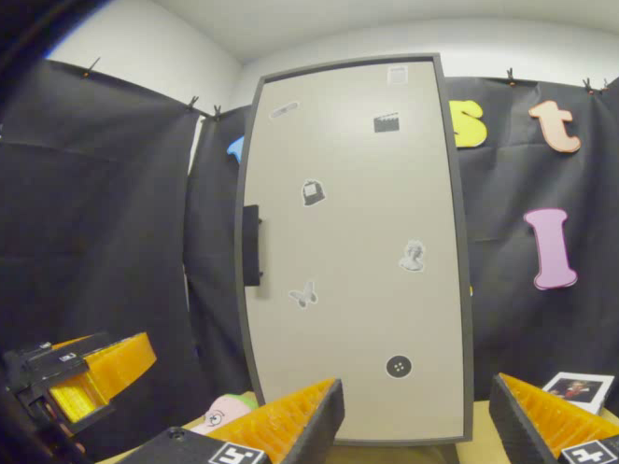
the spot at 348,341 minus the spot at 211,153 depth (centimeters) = -101.9
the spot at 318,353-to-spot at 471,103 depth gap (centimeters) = 54.4
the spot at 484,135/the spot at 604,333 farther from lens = spot at 484,135
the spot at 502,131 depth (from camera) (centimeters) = 91.4
